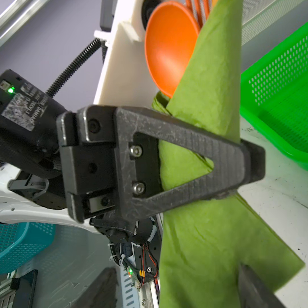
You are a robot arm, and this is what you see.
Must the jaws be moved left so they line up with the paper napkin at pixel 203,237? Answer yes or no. No
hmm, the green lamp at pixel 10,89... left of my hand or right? Left, judging by the image.
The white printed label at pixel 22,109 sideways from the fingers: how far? Just about 11.5cm to the left.
